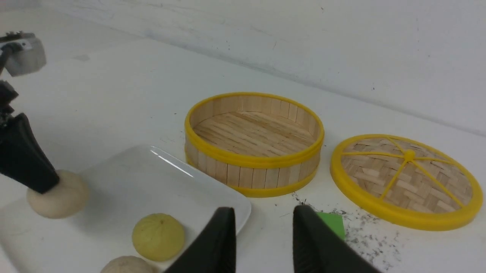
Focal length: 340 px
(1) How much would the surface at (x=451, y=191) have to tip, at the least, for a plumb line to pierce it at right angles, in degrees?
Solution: 13
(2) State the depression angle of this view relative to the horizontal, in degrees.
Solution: 31
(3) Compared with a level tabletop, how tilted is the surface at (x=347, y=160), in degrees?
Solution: 16
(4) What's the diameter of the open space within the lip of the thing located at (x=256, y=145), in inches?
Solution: 8.4
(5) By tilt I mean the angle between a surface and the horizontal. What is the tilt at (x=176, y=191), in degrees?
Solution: 2
